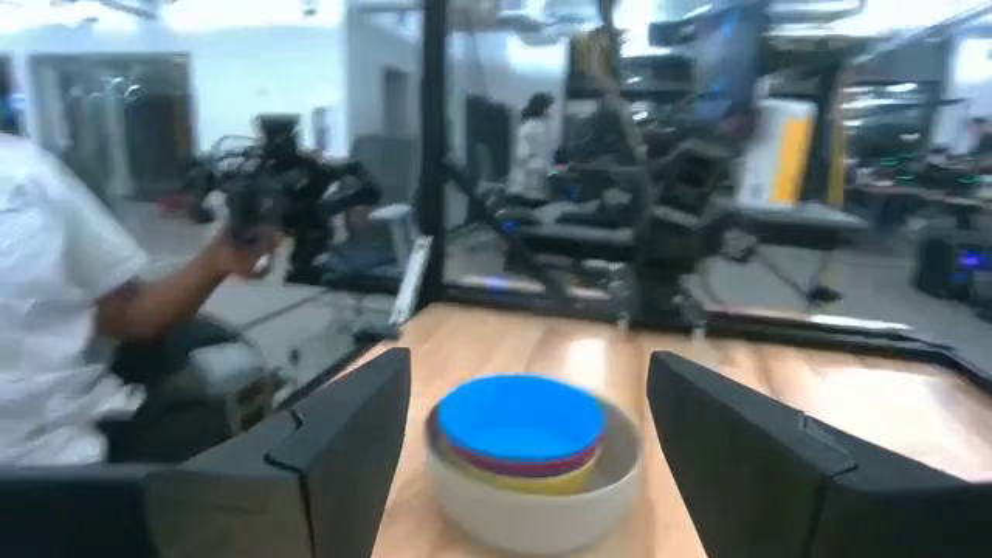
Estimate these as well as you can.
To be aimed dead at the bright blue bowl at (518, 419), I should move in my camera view down.
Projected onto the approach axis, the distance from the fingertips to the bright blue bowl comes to 23.6 cm.
